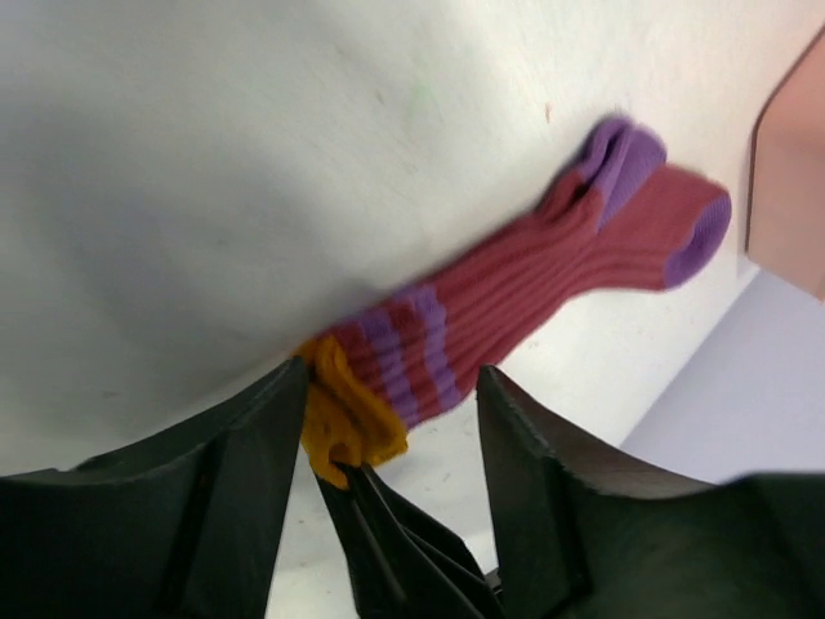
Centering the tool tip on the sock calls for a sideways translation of six centimetres right.
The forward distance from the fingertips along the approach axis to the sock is seven centimetres.
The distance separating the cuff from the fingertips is three centimetres.
